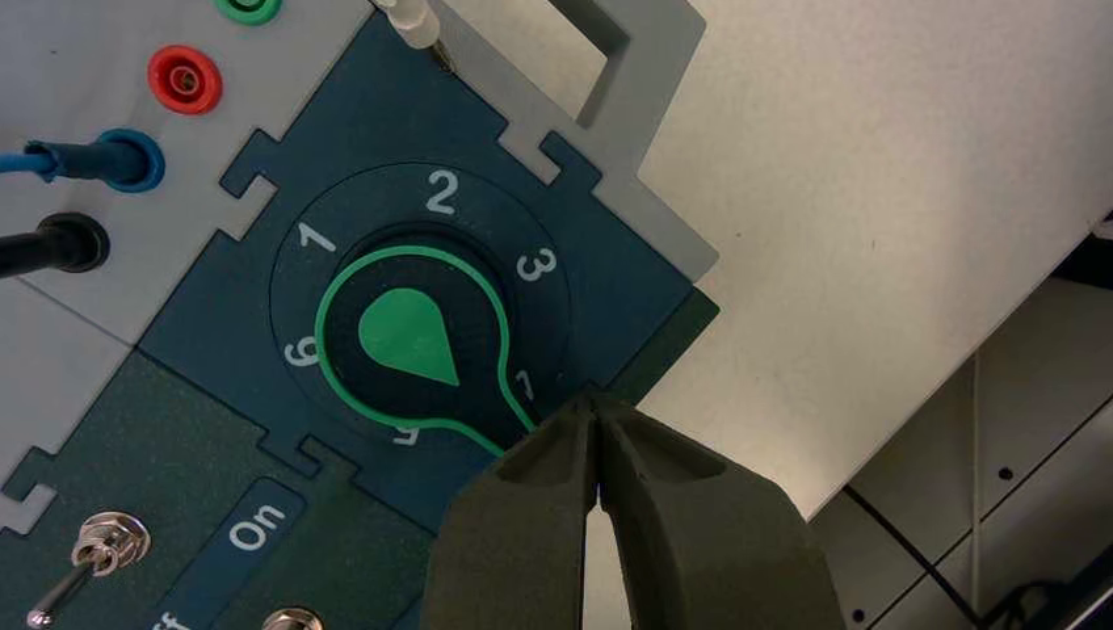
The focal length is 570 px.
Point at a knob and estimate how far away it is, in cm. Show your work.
Pixel: (410, 339)
Edges: (324, 376), (509, 334)
Apparent size = √((509 - 324)² + (376 - 334)²) = 190 px
Physical size ≈ 4.2 cm
Distance = focal length × physical size / apparent size = 570 × 4.2 / 190 = 12.6 cm
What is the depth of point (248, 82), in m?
0.126
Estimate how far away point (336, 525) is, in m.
0.159
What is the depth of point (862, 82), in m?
0.230
